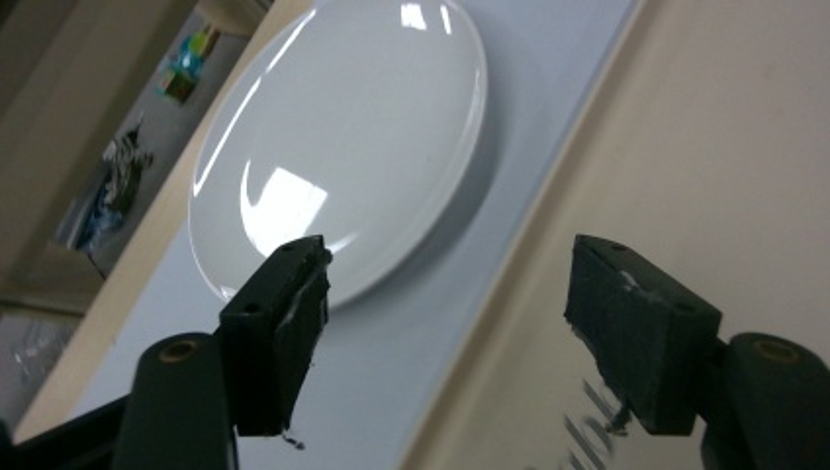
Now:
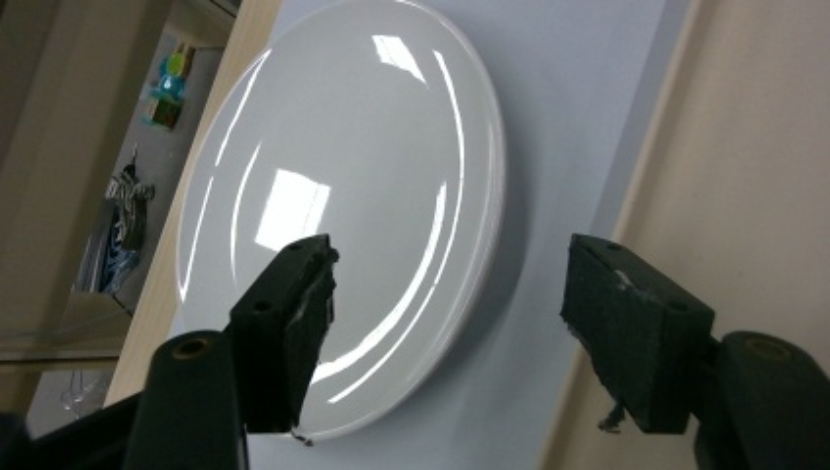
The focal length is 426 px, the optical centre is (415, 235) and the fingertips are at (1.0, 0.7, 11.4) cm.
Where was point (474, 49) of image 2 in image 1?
[475, 27]
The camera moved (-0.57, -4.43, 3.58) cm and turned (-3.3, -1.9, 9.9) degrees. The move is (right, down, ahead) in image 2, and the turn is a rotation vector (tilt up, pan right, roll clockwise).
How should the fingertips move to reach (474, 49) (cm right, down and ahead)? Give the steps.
In image 1: (475, 27)
Lens distortion: small
Corrected for the turn = (475, 27) rotated by (3.3, 1.9, -9.9) degrees = (451, -14)
Disparity in y = -14 - 49 = -63 px
Pixels from centre = -14 - 235 = -249 px
Depth = (focal length * move down - pixels from centre * move ahead) / disparity = (426 * (-4.43) - (-249) * 3.58) / (-63) = (-1887.18 - (-891.42)) / (-63) = -995.76 / (-63) = 15.8 cm
Right of the camera = (x - centre x) * depth / focal length = (474 - 415) * 15.8 / 426 = 2.2 cm
Down from the camera = (y - centre y) * depth / focal length = (49 - 235) * 15.8 / 426 = -6.9 cm
From the fingertips = (right, down, depth) - fingertips = (2.2, -6.9, 15.8) - (1.0, 0.7, 11.4) = (1.2, -7.6, 4.4) cm
If I closed now, would that point be between the fingertips? no
